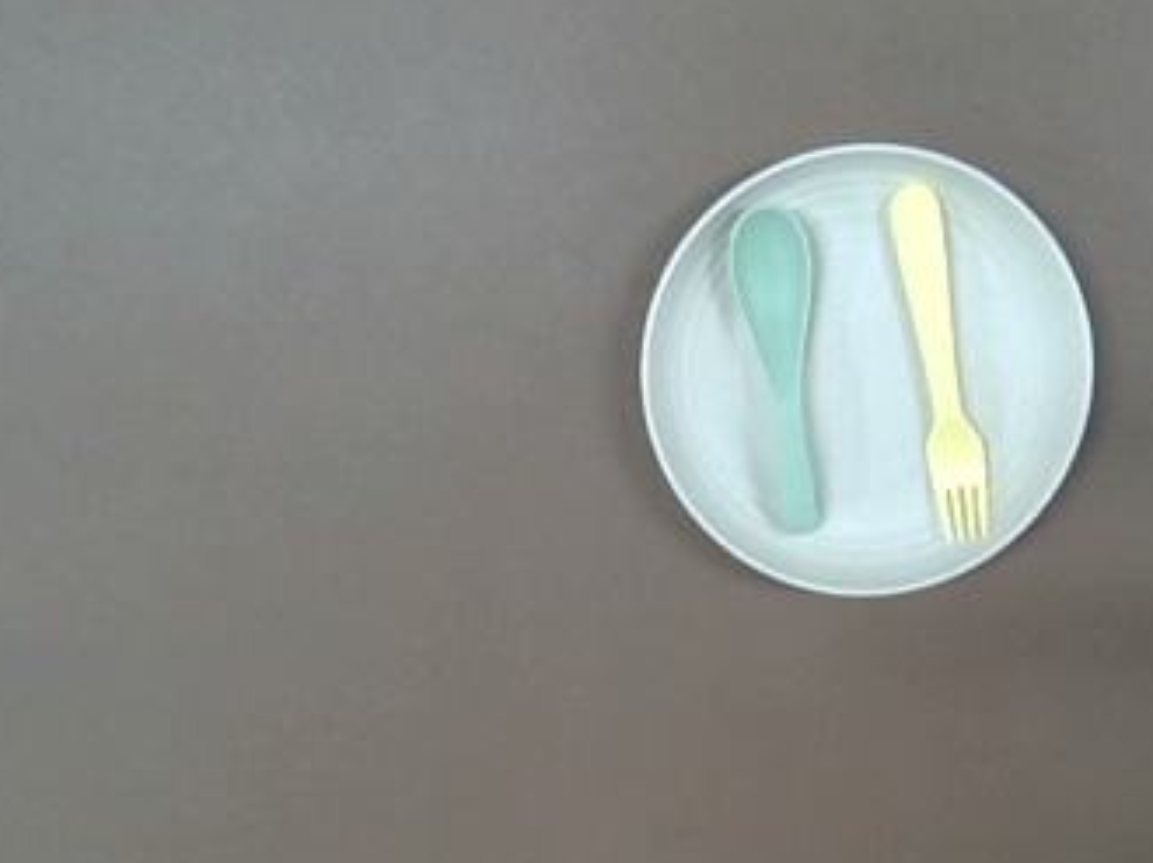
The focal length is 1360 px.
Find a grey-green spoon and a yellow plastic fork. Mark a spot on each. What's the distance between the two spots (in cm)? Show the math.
Grey-green spoon: at (773, 274), depth: about 60.3 cm
Yellow plastic fork: at (920, 232), depth: about 59.9 cm
Gap across the image: about 6.7 cm
Depth gap = 60.3 - 59.9 = 0.4 cm
Distance = sqrt(gap across the image^2 + depth gap^2) = sqrt(6.7^2 + 0.4^2) = 6.7 cm
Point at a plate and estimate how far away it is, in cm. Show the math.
Position in the image: (1021, 316)
Edges: (866, 144), (866, 595)
Apparent size = 595 - 144 = 451 px
Physical size: about 20.4 cm
Distance = focal length * physical size / apparent size = 1360 * 20.4 / 451 = 61.5 cm
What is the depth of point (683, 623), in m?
0.648
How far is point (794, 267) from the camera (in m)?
0.602
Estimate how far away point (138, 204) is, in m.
0.608
